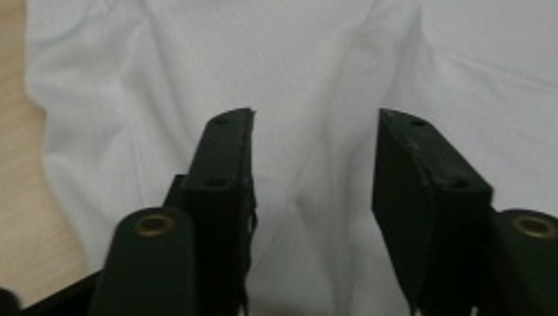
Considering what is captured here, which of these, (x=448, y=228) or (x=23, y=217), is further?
(x=23, y=217)

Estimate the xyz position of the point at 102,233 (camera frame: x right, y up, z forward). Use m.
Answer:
(-0.049, -0.020, 0.133)

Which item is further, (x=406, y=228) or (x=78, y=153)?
(x=78, y=153)

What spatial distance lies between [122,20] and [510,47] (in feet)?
0.445

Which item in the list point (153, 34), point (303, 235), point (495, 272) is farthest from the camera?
point (153, 34)

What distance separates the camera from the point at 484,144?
0.148 metres

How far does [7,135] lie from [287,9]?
3.98 inches

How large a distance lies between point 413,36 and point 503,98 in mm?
36

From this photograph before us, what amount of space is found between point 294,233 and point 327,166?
0.074 ft

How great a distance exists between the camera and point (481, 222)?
0.075 metres

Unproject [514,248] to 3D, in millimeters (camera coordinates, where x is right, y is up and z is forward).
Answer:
(32, -12, 66)

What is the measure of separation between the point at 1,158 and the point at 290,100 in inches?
3.55

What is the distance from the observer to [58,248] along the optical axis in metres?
0.133

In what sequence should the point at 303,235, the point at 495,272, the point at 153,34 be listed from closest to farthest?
the point at 495,272, the point at 303,235, the point at 153,34

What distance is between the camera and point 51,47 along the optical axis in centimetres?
16.0

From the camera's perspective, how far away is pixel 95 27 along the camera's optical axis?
0.164 meters

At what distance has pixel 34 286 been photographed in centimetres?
12.9

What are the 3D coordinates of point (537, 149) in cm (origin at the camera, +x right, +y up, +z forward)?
(7.8, 0.3, 14.6)

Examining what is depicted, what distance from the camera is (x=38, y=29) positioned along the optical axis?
6.42 inches

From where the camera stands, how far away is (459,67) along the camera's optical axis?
0.160m

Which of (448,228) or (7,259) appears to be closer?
(448,228)

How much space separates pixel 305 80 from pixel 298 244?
0.061 meters

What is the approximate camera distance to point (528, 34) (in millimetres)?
166
